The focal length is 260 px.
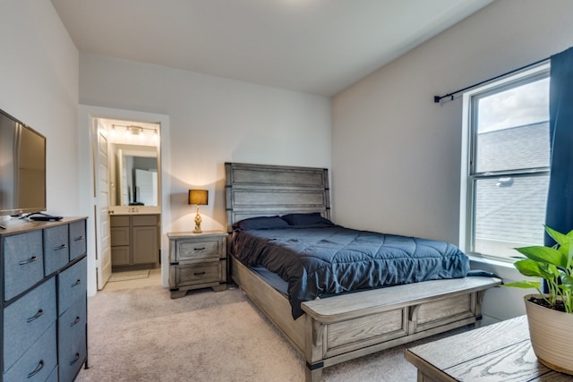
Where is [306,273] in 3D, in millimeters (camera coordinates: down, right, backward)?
(544, 133, -1749)

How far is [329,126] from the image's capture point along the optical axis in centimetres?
450

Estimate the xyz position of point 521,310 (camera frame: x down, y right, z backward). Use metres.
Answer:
(0.95, 1.87, -2.11)

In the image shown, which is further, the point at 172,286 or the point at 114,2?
the point at 172,286

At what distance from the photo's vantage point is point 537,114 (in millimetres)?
2096

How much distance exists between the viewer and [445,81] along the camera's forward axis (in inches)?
106

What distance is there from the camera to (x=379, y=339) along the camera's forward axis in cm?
179

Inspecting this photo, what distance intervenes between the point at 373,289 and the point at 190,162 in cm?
275

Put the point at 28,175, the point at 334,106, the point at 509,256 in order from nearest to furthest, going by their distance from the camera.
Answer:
the point at 28,175 → the point at 509,256 → the point at 334,106

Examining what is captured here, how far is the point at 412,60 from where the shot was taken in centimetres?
305

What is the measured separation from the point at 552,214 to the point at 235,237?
2.97 metres

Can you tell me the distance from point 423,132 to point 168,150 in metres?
3.08

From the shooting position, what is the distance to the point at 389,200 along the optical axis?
3346 mm

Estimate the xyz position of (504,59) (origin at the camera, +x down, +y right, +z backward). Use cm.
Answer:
(-111, 183, -223)

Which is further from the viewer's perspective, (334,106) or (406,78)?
(334,106)

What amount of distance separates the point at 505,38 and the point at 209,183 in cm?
344

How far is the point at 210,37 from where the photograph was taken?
110 inches

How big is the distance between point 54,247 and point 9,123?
2.16ft

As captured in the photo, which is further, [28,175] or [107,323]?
[107,323]

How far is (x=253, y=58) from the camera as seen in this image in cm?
324

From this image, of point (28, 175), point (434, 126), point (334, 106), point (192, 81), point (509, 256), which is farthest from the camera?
point (334, 106)

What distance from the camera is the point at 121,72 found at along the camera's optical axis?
3246mm

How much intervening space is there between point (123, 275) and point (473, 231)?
4487mm
